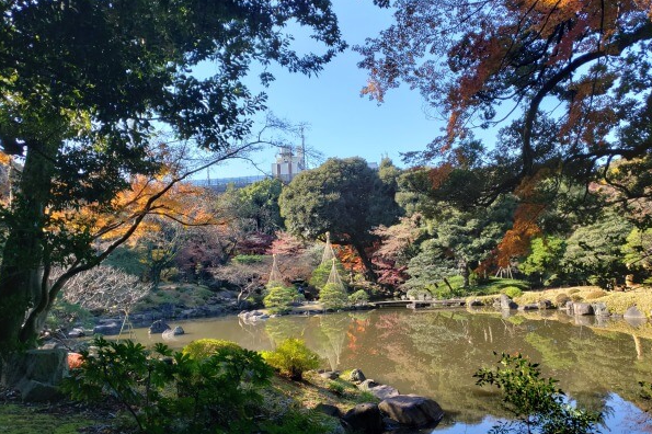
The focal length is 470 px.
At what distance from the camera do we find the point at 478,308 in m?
15.0

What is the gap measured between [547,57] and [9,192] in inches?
247

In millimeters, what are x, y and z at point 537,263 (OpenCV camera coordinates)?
(6836, 1504, 15036)

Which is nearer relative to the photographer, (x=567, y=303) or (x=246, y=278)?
(x=567, y=303)

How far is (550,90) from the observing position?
469 cm

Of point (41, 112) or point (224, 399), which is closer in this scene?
point (224, 399)

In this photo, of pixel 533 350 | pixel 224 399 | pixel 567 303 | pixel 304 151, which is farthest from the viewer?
pixel 567 303

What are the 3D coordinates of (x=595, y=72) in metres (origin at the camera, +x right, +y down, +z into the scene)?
(2.43, -1.30, 4.17)

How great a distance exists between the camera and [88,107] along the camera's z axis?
320cm

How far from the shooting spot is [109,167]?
3.49m

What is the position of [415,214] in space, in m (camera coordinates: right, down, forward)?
(3.41, -0.10, 17.66)

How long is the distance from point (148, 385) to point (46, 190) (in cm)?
193

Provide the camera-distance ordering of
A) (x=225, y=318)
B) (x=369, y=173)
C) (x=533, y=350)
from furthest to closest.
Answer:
(x=369, y=173) > (x=225, y=318) > (x=533, y=350)

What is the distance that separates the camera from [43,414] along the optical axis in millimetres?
3648

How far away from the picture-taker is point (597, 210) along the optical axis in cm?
431

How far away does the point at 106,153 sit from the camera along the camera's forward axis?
3.52m

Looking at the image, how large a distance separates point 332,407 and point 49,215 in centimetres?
340

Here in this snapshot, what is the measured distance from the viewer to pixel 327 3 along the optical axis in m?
3.78

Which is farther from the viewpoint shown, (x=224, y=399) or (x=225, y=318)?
(x=225, y=318)

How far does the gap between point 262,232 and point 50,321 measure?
14.2 metres

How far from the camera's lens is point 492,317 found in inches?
505

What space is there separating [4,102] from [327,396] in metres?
4.45

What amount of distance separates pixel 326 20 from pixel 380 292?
15640 millimetres
